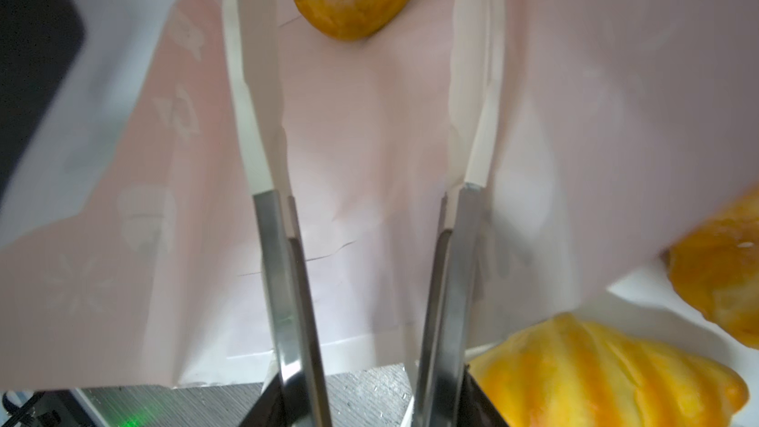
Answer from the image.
Along its own axes, the gripper should go toward the croissant at (607,401) by 10.5 cm to the right and 4.4 cm down.
Along where the gripper points, the separation between its tips and the croissant at (607,401) is 2.2 cm.
